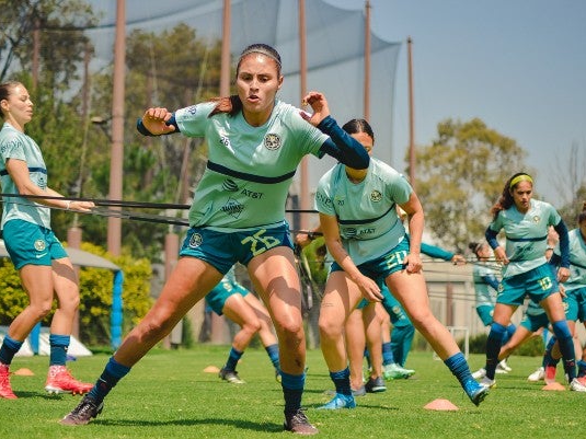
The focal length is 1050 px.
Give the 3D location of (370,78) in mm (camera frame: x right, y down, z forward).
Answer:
(2567, -4665, 34544)

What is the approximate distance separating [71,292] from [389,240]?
2.48m

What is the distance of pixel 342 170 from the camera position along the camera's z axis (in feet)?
25.5

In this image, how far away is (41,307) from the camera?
7.82m

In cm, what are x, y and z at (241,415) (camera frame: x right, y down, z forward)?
(-34, 130, 693)

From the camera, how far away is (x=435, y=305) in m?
31.2

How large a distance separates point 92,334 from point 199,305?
460cm

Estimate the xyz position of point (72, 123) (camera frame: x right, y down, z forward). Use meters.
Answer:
(-6.13, -2.68, 29.10)

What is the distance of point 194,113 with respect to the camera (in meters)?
5.86

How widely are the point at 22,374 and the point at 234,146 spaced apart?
6.06 m

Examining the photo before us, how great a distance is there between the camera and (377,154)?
3026 cm

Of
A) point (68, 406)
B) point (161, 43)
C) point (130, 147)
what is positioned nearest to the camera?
point (68, 406)

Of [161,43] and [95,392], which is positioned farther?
[161,43]

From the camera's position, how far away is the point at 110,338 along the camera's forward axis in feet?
76.5

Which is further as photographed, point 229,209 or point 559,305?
point 559,305

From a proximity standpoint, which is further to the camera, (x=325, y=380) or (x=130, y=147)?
(x=130, y=147)

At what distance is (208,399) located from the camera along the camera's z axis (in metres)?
8.49

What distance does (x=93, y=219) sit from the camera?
102 ft

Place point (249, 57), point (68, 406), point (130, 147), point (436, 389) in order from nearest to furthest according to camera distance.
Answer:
1. point (249, 57)
2. point (68, 406)
3. point (436, 389)
4. point (130, 147)

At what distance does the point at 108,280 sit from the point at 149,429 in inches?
656

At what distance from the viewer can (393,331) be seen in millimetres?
13452

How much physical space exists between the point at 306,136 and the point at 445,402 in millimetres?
2942

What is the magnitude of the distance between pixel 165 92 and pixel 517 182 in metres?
25.4
